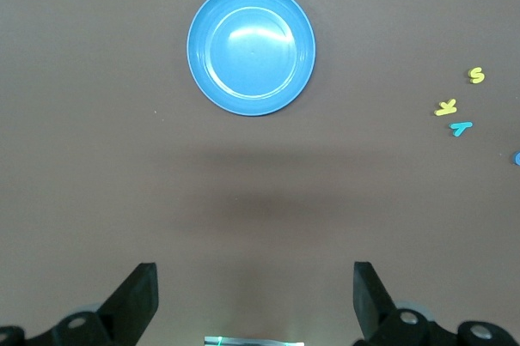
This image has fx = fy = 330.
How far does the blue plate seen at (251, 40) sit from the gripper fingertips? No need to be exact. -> 42 cm
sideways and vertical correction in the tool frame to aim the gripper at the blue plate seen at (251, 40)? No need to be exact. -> 3 cm to the left and 19 cm up
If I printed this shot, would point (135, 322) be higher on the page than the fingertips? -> no
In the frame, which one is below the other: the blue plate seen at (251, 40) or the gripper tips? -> the gripper tips
